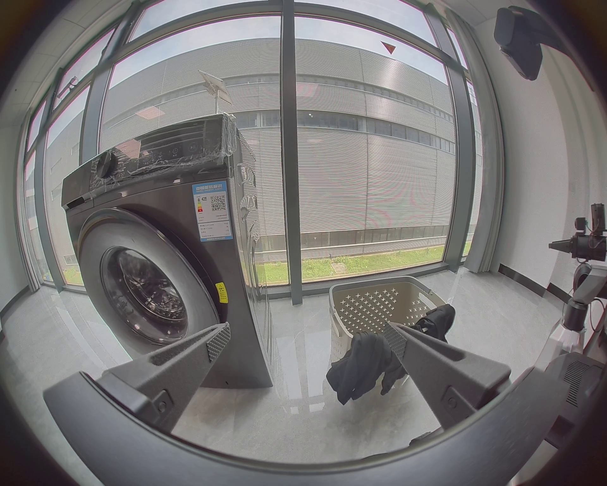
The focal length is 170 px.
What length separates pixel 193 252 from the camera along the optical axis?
294 millimetres

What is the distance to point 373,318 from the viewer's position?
0.647m

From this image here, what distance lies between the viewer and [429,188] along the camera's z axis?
106.3 cm

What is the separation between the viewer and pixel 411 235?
3.842 feet

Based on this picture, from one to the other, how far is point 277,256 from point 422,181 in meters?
1.207

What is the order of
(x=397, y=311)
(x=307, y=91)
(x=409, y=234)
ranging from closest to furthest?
(x=397, y=311) < (x=307, y=91) < (x=409, y=234)

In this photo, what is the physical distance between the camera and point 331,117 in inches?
31.92

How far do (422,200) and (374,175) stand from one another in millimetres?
489

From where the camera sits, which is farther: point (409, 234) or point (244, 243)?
point (409, 234)

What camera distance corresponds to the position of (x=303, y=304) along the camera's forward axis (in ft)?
3.280

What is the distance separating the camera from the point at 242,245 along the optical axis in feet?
1.121

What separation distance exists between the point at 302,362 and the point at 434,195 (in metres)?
1.485

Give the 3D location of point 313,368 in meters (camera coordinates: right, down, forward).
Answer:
(0.045, 0.528, 0.586)

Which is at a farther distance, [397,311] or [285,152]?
[285,152]

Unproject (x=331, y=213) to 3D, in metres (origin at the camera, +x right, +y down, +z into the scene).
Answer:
(0.179, -0.183, 1.010)

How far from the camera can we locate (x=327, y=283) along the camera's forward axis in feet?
3.760

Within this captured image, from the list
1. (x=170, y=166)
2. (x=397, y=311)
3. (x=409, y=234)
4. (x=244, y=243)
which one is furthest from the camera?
(x=409, y=234)

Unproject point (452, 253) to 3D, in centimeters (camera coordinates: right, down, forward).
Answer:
(140.0, 10.7, 120.5)

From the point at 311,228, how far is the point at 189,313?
0.818m

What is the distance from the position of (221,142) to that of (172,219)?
6.79 inches

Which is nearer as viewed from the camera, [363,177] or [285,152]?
[285,152]

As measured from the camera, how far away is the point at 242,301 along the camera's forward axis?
0.348 m

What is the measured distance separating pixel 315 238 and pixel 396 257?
2.311ft
